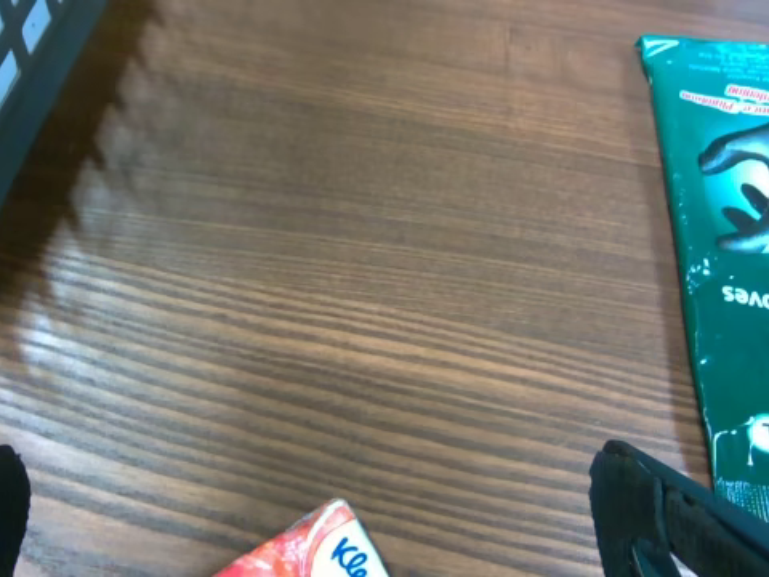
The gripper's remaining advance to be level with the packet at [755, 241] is 17 centimeters.
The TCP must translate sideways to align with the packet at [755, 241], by 21 centimeters right.
